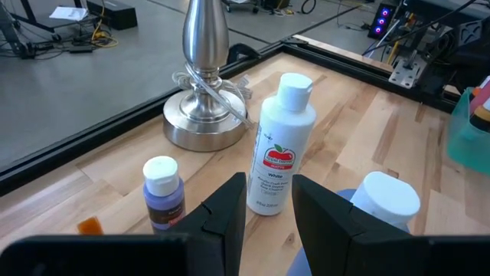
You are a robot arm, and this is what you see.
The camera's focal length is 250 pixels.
Look at the small purple bottle located at (162, 192): is the white bottle located at (281, 146) to its left or its right in the photo? Format: JSON
Answer:
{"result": "right"}
Relative to the photo, should the white bottle located at (281, 146) be pushed down or up so it arrives at the small purple bottle located at (162, 192)? Format: JSON
Answer:
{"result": "down"}
